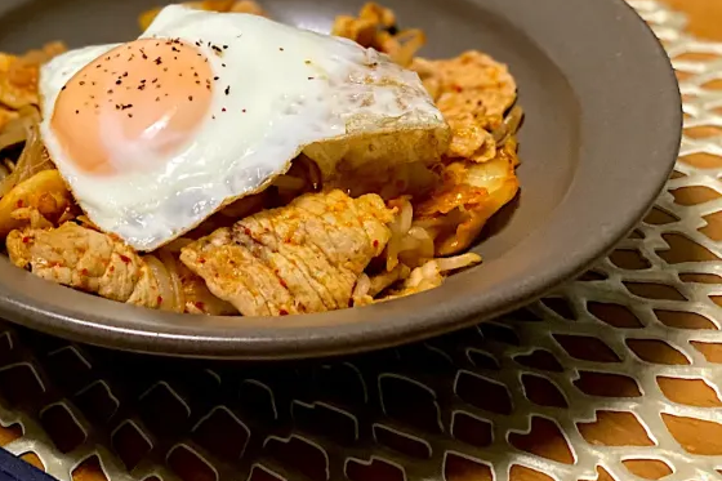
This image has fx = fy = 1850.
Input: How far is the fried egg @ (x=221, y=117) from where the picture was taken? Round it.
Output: about 46 cm
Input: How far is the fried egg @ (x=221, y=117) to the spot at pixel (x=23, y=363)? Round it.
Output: about 8 cm
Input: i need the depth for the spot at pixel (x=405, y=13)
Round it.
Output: about 53 cm
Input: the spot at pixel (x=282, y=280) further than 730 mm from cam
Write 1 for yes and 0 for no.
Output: 0
